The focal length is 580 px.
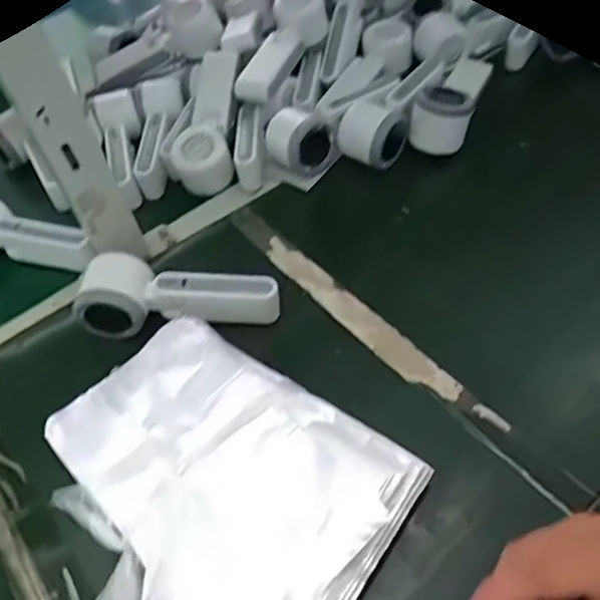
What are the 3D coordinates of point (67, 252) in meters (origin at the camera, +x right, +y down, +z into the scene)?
(-0.221, -0.045, 0.554)

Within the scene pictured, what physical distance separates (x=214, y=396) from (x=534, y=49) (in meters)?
0.510

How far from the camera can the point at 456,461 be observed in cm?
41.4

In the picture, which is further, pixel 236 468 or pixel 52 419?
pixel 52 419

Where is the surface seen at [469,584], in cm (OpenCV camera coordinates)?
(10.8, 18.1, 37.2)

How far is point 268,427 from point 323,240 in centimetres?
37.5

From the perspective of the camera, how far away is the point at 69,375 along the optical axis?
489mm

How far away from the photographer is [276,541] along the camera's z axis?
36.0 cm

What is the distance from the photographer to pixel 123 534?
37.1 centimetres

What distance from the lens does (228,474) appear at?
15.13 inches

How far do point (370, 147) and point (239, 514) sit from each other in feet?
1.213

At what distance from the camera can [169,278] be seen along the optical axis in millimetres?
484

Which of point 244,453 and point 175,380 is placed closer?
point 244,453

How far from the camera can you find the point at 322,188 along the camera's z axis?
0.686 meters

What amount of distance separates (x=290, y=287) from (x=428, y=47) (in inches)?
13.76

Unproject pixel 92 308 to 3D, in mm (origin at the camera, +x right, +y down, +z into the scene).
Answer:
(-169, 7, 475)

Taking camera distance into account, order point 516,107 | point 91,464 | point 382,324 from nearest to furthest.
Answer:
point 91,464
point 382,324
point 516,107

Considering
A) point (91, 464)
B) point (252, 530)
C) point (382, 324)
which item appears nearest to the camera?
point (252, 530)

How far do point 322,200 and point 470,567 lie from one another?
44.1 cm

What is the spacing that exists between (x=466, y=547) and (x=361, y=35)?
0.569 meters

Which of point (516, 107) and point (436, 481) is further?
point (516, 107)

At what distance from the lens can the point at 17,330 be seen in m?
0.523

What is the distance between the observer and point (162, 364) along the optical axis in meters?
0.442
